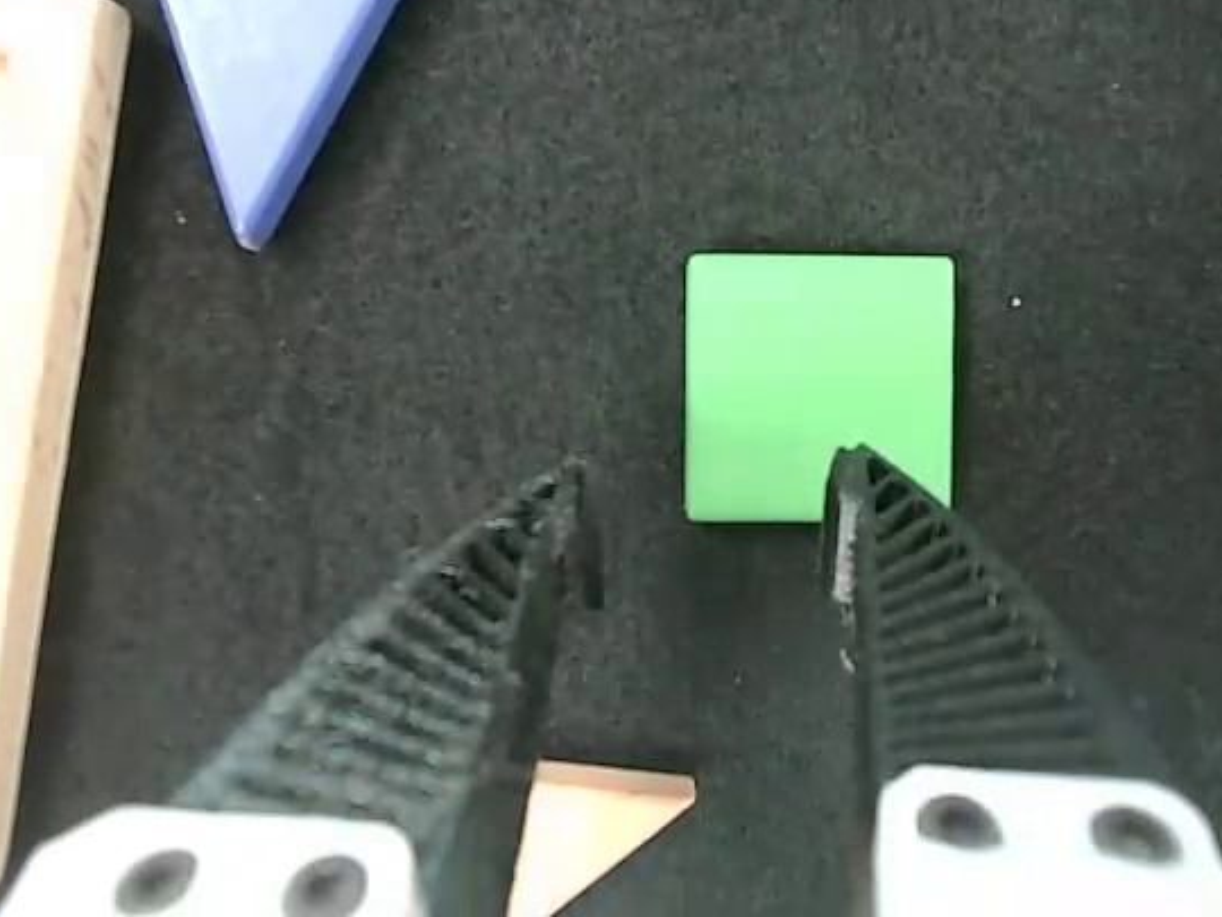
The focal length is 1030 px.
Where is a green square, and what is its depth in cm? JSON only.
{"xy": [818, 356], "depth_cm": 13.6}
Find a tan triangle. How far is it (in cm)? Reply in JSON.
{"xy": [591, 813], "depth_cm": 13.9}
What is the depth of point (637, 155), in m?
0.144
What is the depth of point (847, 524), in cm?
11.6
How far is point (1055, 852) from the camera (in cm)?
7.3
